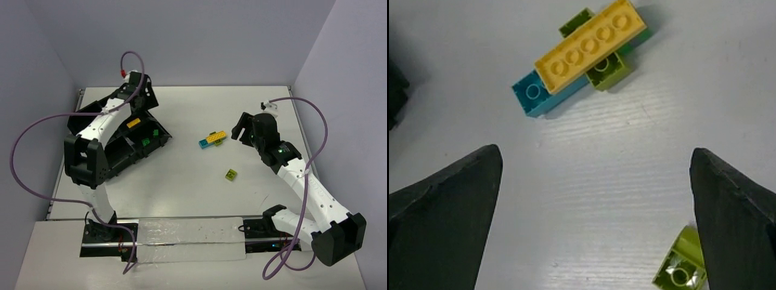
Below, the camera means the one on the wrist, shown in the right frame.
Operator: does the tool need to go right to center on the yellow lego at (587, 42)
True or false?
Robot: false
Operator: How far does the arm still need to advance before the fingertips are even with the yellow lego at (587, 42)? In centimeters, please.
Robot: 18.1 centimeters
